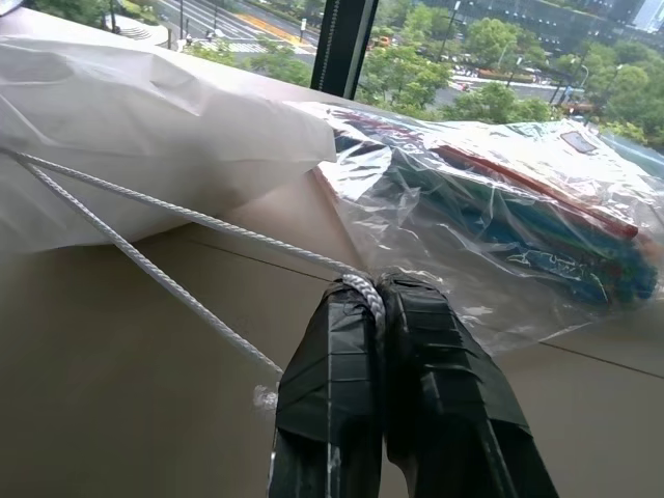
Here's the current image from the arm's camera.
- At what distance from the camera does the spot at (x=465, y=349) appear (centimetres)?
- 6.7 centimeters
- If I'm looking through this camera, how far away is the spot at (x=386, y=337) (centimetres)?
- 7.5 centimeters
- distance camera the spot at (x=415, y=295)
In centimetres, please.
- 7.9 centimeters
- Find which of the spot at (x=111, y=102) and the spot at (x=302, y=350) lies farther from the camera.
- the spot at (x=111, y=102)
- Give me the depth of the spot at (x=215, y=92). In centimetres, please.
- 20.0 centimeters
